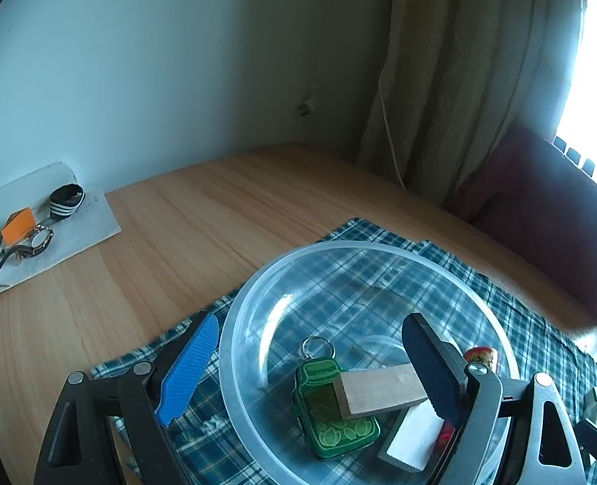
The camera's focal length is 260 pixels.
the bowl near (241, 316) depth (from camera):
15.6 cm
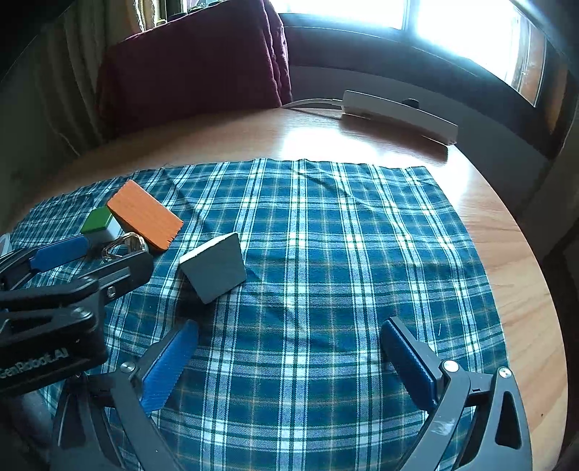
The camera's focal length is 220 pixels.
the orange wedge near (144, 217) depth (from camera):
13.5 cm
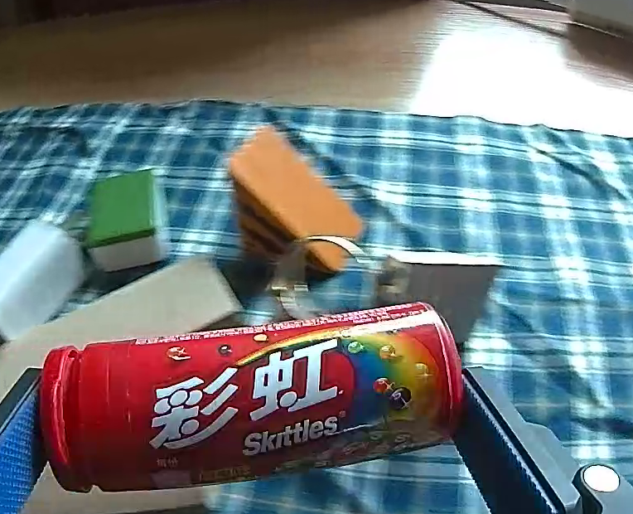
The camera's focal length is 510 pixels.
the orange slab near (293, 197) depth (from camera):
18.9 cm
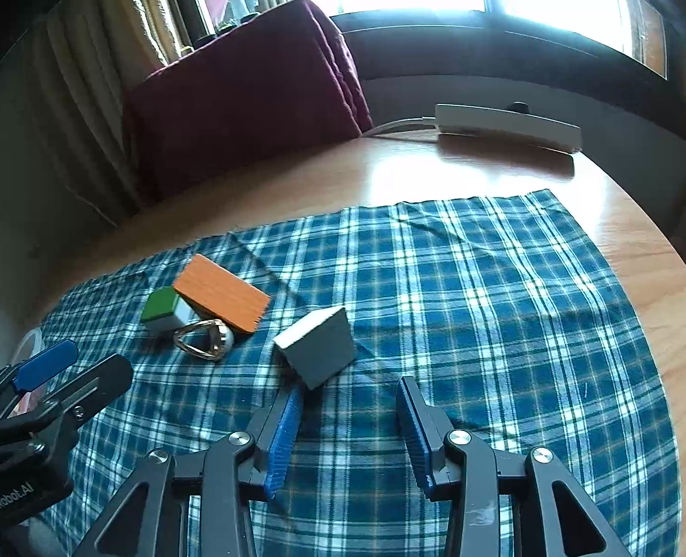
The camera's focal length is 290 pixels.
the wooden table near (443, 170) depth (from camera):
25.7 cm
